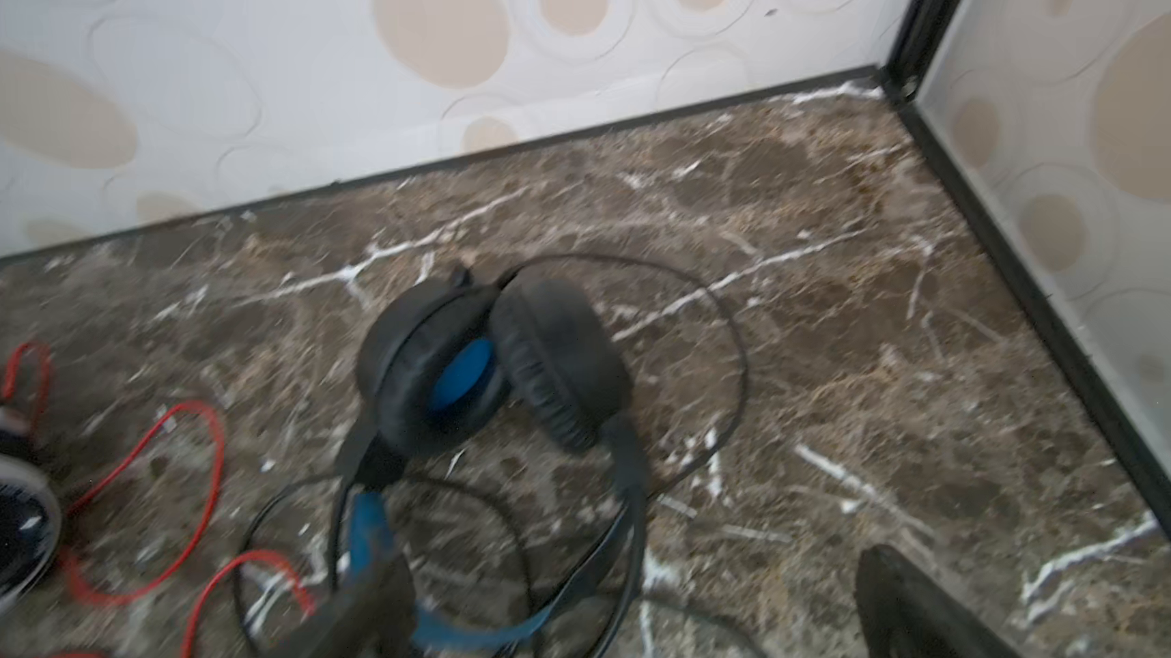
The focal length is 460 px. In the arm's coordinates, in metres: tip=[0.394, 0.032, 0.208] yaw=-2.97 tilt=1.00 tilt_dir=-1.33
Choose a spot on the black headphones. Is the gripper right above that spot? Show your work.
Black headphones: at (463, 342)
Where the gripper would land: (674, 588)
Offset right in the image ≈ -0.106 m
Offset up in the image ≈ 0.110 m
Image right, in the arm's axes = (cos(yaw), sin(yaw)) = (cos(-2.97), sin(-2.97)) = (-0.985, -0.171)
Image up, in the arm's axes = (-sin(yaw), cos(yaw)) = (0.171, -0.985)
Move = offset right × image right + offset up × image up = -0.106 × (-0.985, -0.171) + 0.110 × (0.171, -0.985) = (0.123, -0.090) m
Target = tip + move = (0.394, 0.032) + (0.123, -0.090) = (0.517, -0.058) m
Distance to move = √(0.123² + (-0.090)²) = 0.152 m
Lined up (within 0.02 m)? 0.152 ≥ 0.02, so no
